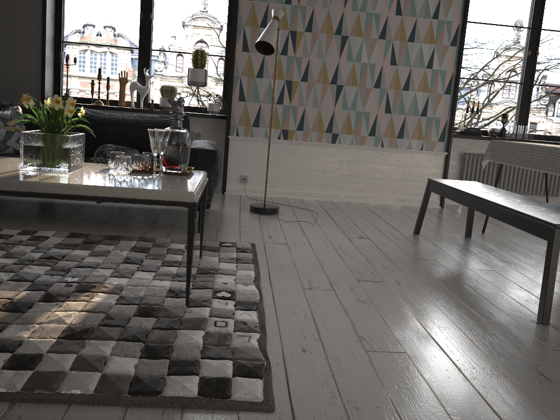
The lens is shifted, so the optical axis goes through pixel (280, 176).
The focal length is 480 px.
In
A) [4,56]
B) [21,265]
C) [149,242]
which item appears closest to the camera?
[21,265]

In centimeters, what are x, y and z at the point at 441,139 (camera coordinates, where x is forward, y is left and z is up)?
(507, -169, 39)

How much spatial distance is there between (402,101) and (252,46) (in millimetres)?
1628

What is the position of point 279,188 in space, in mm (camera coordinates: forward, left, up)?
(5002, 3, -124)

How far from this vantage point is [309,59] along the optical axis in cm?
485

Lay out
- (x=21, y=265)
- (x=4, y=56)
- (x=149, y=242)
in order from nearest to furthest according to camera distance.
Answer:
(x=21, y=265), (x=149, y=242), (x=4, y=56)

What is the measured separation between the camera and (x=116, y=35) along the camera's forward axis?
34.0 metres

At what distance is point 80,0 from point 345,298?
36576 millimetres

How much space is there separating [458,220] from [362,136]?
1.25 m

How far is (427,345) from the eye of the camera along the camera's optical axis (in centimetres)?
191

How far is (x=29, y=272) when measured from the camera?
7.51ft

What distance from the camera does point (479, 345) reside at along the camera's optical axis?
76.3 inches

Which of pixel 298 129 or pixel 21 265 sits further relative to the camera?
pixel 298 129

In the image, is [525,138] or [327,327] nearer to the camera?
[327,327]

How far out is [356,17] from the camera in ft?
15.9

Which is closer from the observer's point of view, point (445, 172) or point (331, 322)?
point (331, 322)

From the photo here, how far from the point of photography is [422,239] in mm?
3655

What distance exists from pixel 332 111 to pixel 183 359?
3680 millimetres

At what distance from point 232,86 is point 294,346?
341cm

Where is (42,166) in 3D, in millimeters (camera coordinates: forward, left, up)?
(2182, 1069, 47)

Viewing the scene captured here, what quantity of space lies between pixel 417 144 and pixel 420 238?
162 cm

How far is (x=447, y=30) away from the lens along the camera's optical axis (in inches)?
194

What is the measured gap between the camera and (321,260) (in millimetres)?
2921
